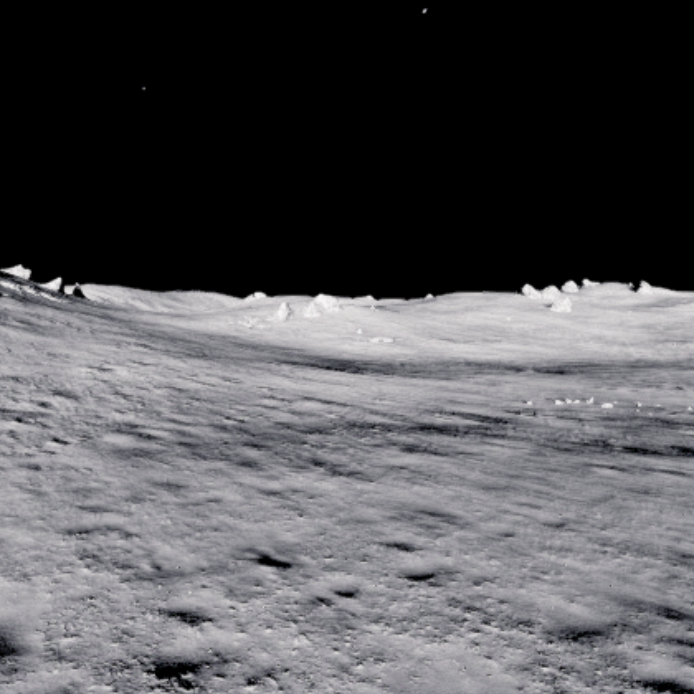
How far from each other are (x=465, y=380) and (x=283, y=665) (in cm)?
3210

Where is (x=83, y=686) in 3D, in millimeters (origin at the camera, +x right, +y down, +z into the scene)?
(-2775, 3590, 4861)

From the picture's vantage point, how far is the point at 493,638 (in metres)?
6.70

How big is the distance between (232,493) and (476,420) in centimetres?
1293

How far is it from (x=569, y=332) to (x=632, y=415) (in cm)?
6012

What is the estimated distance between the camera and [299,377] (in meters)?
29.4

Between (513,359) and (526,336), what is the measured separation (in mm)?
19927

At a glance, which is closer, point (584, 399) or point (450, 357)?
point (584, 399)

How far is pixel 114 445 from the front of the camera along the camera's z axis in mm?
13476

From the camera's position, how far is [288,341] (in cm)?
5919

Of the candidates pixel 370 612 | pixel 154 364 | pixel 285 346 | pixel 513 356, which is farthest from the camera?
pixel 513 356

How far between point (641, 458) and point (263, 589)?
14.3 meters

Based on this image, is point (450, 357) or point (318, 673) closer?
point (318, 673)

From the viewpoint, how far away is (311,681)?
5428mm

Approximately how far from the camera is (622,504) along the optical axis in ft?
41.4

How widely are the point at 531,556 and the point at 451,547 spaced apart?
1344 mm

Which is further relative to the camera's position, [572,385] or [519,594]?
[572,385]

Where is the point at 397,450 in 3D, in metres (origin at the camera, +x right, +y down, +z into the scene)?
(1.43, 3.12, 15.69)

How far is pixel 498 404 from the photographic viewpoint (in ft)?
86.2

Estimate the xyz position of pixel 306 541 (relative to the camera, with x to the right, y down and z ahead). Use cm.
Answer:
(-72, 345, 895)

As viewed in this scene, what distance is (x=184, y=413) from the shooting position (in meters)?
17.8

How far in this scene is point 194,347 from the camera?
1492 inches

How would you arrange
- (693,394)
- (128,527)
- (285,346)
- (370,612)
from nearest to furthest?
(370,612) < (128,527) < (693,394) < (285,346)
